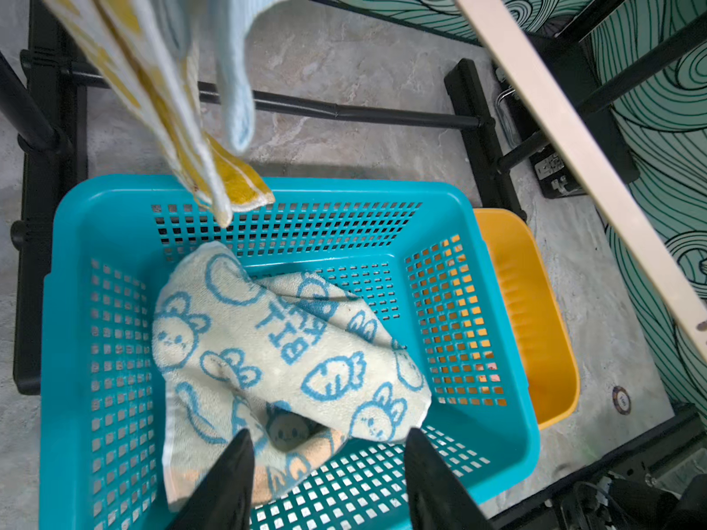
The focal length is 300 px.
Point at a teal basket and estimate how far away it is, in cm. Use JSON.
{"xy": [389, 238], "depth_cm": 36.0}
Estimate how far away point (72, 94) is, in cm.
28.4
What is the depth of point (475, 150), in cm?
48.3
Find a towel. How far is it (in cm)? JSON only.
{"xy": [279, 359], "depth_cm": 24.9}
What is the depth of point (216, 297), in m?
0.246
